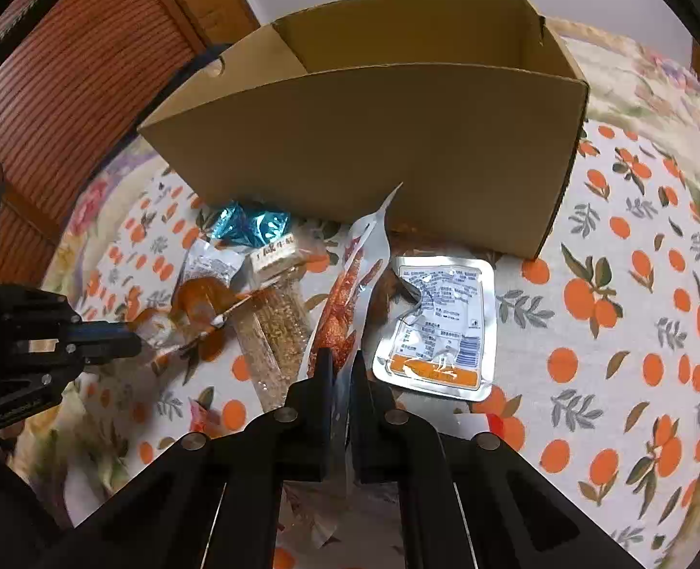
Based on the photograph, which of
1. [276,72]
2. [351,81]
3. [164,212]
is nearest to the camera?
[351,81]

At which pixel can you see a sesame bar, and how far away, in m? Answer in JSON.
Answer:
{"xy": [276, 329], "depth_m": 0.198}

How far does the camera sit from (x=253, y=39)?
0.251 meters

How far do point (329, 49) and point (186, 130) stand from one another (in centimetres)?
23.9

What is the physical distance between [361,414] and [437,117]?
0.379 ft

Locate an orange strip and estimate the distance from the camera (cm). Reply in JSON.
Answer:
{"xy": [434, 371], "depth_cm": 14.9}

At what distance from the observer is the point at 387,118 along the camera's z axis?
0.382ft

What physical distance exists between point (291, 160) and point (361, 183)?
0.046 metres

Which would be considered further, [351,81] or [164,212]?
[164,212]

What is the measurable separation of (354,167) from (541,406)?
17.0 centimetres

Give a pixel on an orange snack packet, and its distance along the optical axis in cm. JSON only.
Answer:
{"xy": [200, 300], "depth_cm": 15.7}

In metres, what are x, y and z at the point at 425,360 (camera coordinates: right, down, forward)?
(0.041, 0.041, 0.152)

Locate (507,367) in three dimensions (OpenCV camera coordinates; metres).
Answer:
(0.089, 0.047, 0.146)

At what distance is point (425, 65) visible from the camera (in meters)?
0.085

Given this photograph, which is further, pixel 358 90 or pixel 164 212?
pixel 164 212

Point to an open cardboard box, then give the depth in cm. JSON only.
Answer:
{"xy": [369, 131], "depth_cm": 12.8}

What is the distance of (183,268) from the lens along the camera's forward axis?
24.3 cm

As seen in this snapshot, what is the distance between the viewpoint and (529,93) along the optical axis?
7.7 cm

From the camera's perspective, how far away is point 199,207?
301 mm

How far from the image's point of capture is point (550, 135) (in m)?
0.088

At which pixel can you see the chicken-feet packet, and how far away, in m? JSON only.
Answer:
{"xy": [355, 271], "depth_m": 0.140}

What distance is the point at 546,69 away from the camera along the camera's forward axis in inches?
4.54
